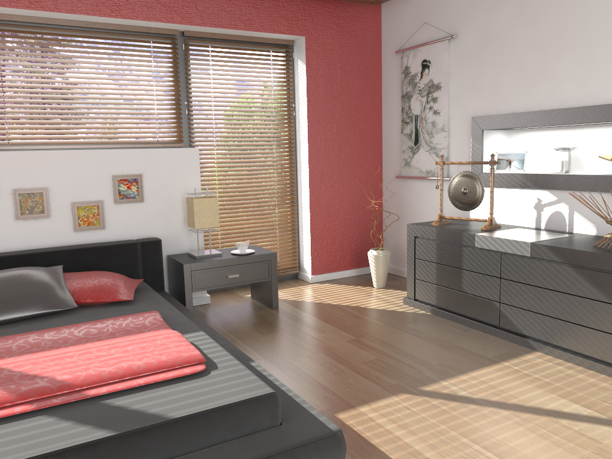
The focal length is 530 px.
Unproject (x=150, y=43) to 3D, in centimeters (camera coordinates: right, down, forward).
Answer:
(-117, -139, 397)

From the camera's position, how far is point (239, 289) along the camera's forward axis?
4534 mm

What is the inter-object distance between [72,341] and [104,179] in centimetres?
160

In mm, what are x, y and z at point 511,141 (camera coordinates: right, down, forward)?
(1543, -663, 3984)

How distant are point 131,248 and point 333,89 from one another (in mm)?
2198

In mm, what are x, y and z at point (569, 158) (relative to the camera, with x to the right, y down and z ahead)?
(1709, -463, 3433)

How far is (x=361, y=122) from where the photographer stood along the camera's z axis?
4.79 meters

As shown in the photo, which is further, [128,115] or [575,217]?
[128,115]

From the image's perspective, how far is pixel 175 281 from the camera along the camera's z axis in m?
3.76

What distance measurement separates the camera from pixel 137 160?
3760 mm

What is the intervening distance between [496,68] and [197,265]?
2499mm

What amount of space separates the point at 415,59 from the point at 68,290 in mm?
3198

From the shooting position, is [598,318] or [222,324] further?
[222,324]

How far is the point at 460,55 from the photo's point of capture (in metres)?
4.01

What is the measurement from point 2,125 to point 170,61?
1.26 m

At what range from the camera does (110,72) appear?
3.88m

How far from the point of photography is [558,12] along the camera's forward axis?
329 cm

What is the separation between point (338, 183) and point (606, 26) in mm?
2347

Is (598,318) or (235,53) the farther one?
(235,53)

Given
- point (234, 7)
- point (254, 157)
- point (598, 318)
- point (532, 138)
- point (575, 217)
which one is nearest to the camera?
point (598, 318)

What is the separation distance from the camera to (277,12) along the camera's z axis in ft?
14.0

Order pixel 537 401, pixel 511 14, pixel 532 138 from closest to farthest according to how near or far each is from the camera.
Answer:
1. pixel 537 401
2. pixel 511 14
3. pixel 532 138

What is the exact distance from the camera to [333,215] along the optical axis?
15.6ft
